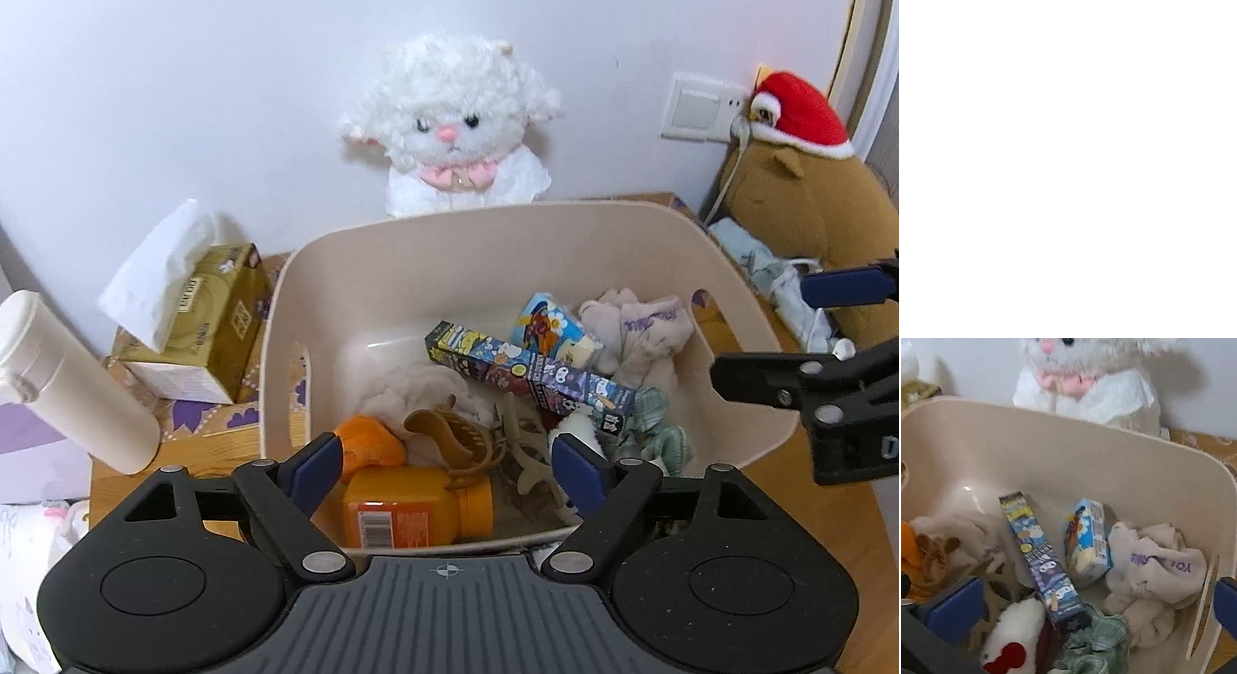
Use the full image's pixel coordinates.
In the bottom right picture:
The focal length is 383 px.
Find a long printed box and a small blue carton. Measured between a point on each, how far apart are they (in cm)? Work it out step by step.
Long printed box: pixel (1038, 558), depth ≈ 29.2 cm
Small blue carton: pixel (1087, 543), depth ≈ 30.0 cm
Offset in the image plane ≈ 4.0 cm
Depth offset = 30.0 - 29.2 = 0.8 cm
Distance = √(offset in the image plane² + depth offset²) = √(4.0² + 0.8²) = 4.1 cm
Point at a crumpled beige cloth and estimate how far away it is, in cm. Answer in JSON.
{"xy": [1158, 574], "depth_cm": 26.3}
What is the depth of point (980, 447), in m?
0.351
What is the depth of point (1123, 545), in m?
0.296
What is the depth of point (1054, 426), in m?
0.310
